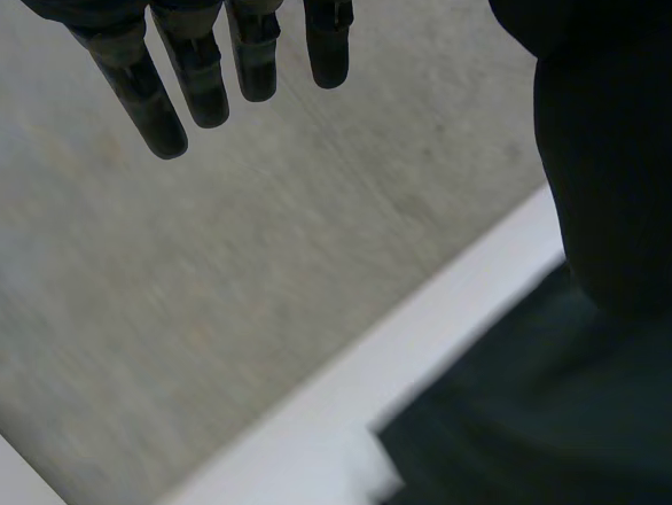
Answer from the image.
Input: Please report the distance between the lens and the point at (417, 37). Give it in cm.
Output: The point at (417, 37) sits about 65.4 cm away.
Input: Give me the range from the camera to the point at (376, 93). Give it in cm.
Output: That's 64.4 cm.
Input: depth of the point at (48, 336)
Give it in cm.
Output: About 57.3 cm from the camera.
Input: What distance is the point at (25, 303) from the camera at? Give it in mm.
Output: About 569 mm.
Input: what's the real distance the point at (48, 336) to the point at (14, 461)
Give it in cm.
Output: I'd say 15.1 cm.
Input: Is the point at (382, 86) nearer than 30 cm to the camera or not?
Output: no
